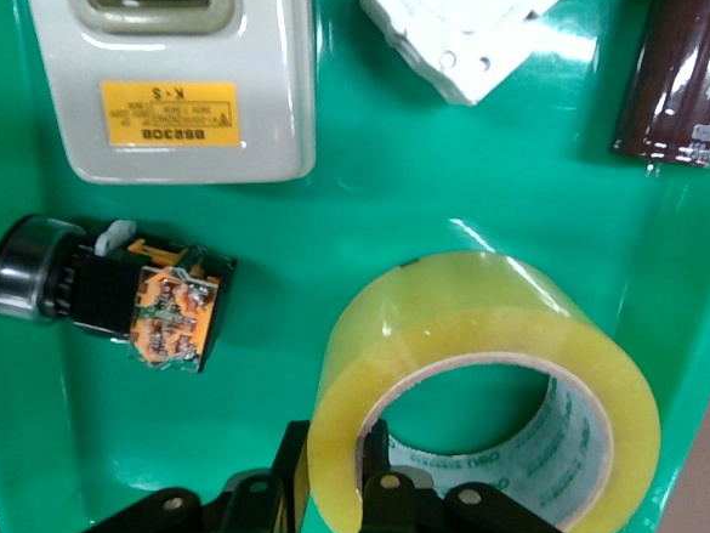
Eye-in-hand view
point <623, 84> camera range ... 15 centimetres
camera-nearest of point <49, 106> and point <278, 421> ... point <49, 106>
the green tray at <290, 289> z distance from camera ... 18 centimetres
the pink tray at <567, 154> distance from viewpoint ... no pink tray in this image
